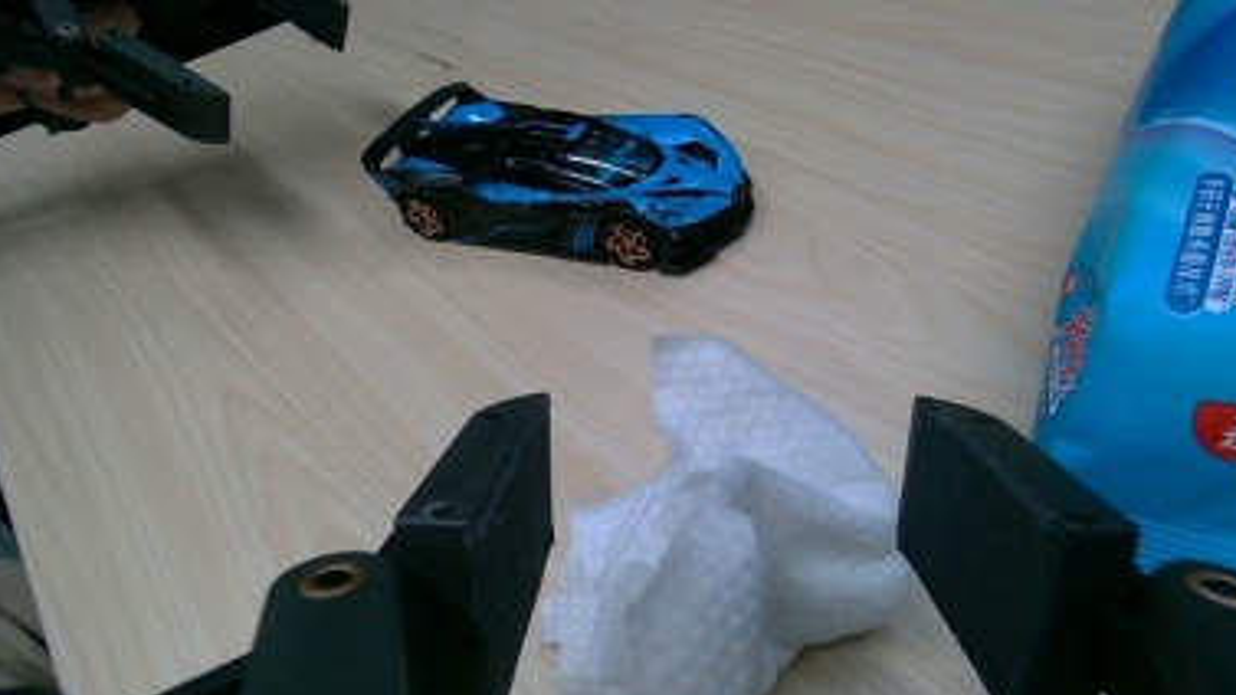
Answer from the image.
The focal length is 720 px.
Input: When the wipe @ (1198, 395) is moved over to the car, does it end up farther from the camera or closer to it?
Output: Farther
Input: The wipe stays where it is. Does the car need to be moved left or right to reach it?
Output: Right
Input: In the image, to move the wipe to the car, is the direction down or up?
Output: Up
